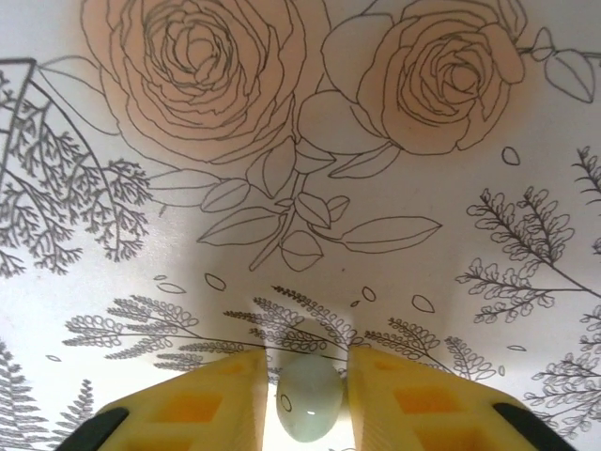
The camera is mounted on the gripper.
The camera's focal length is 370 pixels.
measured depth of the spot at column 550, row 304: 85 millimetres.
distance camera to the spot at column 567, row 308: 86 millimetres.
distance camera to the spot at column 586, row 212: 75 millimetres.
distance from camera to the spot at column 243, row 426: 63 millimetres.
depth of the spot at column 502, row 218: 75 millimetres.
the spot at column 397, row 185 depth estimate: 72 millimetres.
measured distance the spot at column 70, row 246 to the spot at column 550, row 304: 109 millimetres.
measured depth of the spot at column 70, row 246: 78 millimetres.
